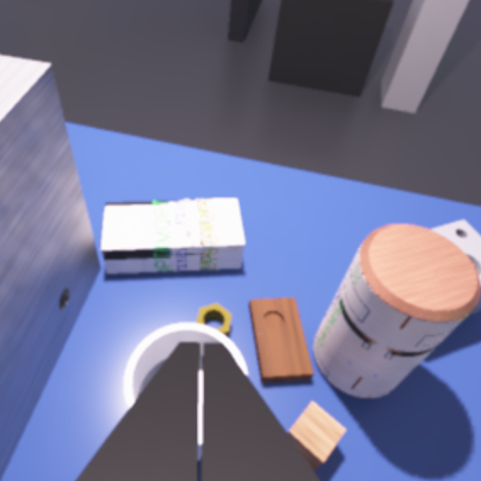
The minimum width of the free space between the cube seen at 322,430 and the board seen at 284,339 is 2.3 centimeters.
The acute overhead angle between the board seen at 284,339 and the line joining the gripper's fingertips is 85°.
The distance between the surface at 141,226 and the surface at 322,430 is 20.2 centimeters.
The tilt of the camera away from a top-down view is 39°.
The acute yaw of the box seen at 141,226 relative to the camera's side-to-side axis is 7°.
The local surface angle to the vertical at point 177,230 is 90°.
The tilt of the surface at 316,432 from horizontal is 0°.
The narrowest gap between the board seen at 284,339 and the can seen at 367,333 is 0.6 centimeters.
